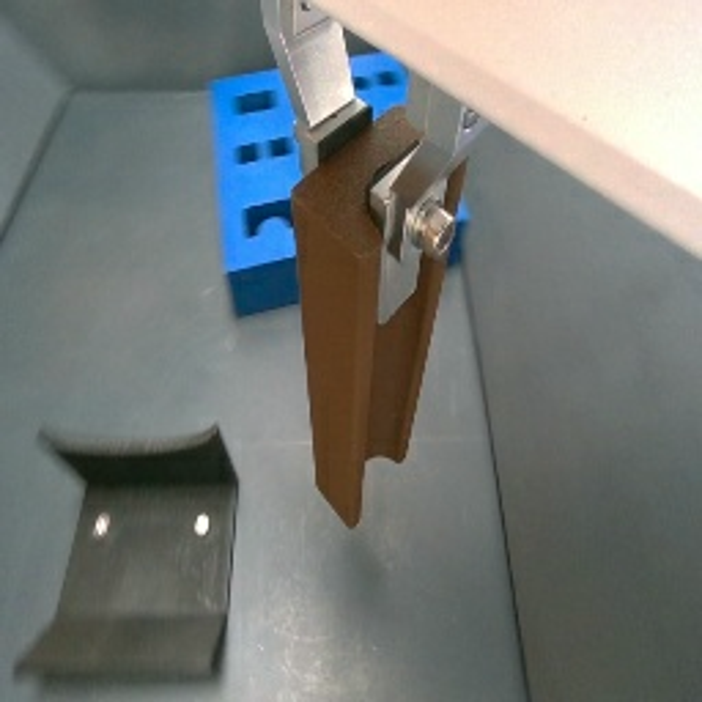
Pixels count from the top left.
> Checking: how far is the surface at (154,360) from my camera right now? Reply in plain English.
I'd estimate 39.3 cm.
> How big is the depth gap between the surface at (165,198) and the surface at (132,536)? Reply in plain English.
The surface at (165,198) is farther by 16.6 cm.
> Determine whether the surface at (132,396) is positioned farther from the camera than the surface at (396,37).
yes
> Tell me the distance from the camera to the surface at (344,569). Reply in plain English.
Estimated at 31.7 cm.
